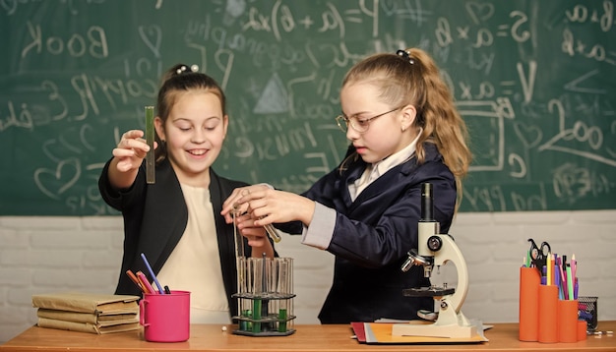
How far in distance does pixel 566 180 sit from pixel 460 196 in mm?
1478

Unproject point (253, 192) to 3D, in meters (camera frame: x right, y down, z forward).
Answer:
(-0.13, 0.04, 2.06)

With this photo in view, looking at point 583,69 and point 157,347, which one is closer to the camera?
point 157,347

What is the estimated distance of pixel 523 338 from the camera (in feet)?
6.10

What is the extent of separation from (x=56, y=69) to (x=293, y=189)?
118 cm

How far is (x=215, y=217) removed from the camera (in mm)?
2402

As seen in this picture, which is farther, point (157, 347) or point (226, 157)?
point (226, 157)

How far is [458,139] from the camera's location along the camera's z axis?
2395 mm

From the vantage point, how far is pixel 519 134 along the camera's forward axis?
3.79m

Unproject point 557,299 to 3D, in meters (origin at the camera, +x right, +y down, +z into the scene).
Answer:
(0.54, 0.27, 1.85)

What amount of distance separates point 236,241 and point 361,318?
40cm

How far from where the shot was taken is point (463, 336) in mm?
1841

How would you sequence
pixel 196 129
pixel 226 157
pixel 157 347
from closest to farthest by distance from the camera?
pixel 157 347
pixel 196 129
pixel 226 157

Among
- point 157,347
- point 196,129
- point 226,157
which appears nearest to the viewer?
point 157,347

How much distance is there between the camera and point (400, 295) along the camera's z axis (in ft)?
7.42

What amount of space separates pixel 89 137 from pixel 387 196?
76.6 inches

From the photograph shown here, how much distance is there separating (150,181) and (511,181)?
7.27 ft

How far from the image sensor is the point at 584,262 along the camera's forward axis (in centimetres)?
380

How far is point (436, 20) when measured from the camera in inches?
149

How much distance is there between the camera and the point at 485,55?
12.4ft

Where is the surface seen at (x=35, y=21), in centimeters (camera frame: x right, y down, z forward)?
(-121, -69, 382)

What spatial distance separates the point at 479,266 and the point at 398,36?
42.1 inches

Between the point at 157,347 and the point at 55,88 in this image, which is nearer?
the point at 157,347
